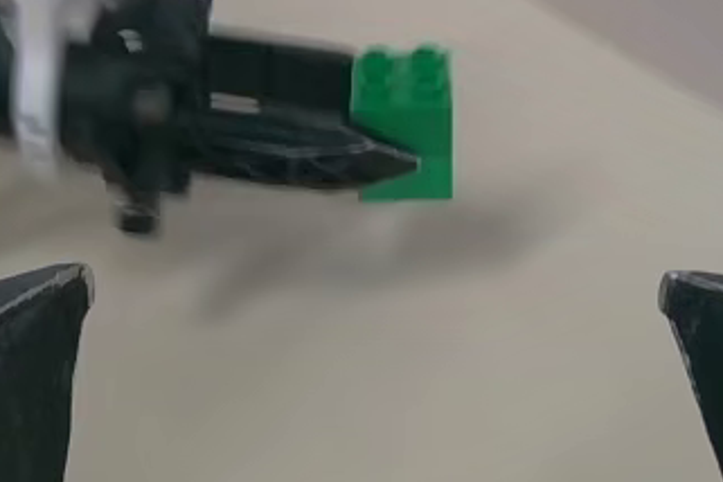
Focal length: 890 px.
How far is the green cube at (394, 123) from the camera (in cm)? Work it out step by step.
Actual size ~ 3.1 cm
Edges: (354, 123), (451, 123)
Apparent size = 451 - 354 = 97 px
Depth = focal length * actual size / apparent size = 890 * 3.1 / 97 = 28.4 cm
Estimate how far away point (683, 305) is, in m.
0.097
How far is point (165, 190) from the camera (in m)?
0.275
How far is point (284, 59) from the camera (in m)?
0.286
